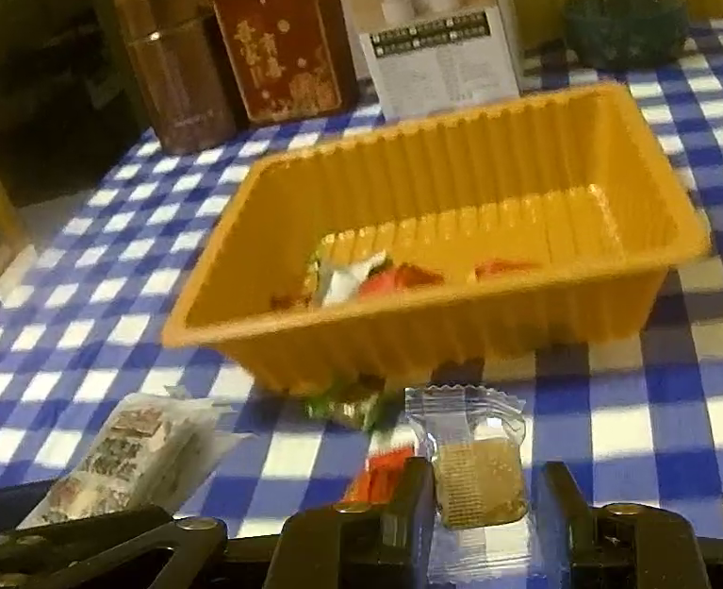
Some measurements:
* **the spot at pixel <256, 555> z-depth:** 4 inches.
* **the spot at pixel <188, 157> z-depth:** 29 inches.
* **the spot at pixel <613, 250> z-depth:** 16 inches.
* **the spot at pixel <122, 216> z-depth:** 26 inches.
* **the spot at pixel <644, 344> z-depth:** 13 inches.
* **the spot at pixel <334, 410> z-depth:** 14 inches.
